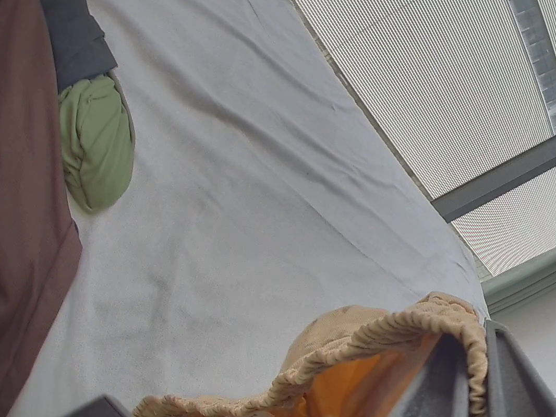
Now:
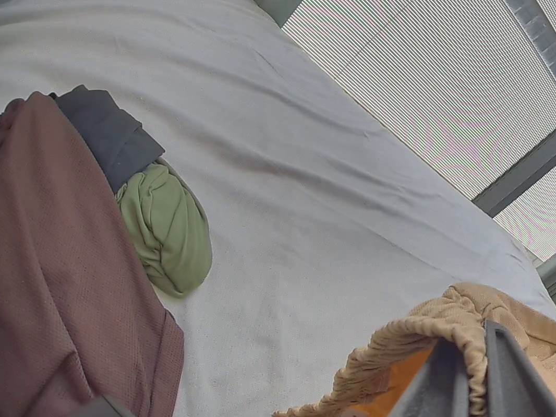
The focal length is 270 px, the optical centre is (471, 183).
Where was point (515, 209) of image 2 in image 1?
[472, 219]
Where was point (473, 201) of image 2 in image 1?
[433, 201]
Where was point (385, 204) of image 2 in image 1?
[331, 180]
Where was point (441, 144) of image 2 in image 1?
[412, 138]
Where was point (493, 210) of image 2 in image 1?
[450, 215]
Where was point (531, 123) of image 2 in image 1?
[506, 138]
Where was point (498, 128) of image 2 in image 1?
[473, 134]
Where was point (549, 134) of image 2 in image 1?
[522, 153]
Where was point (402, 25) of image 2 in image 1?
[400, 10]
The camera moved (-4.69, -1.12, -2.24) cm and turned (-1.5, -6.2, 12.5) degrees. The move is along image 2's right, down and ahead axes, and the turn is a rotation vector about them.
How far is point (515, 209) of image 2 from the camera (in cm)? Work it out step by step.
Match in image 1: (472, 219)
Lens distortion: small
Corrected for the turn = (472, 219) rotated by (1.5, 6.2, -12.5) degrees = (508, 208)
Disparity in x = 508 - 515 = -7 px, too small to triangulate
Depth ≈ 159.8 cm
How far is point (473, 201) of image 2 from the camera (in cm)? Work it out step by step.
Match in image 1: (433, 201)
Lens distortion: small
Corrected for the turn = (433, 201) rotated by (1.5, 6.2, -12.5) degrees = (466, 198)
Disparity in x = 466 - 473 = -7 px, too small to triangulate
Depth ≈ 161.0 cm
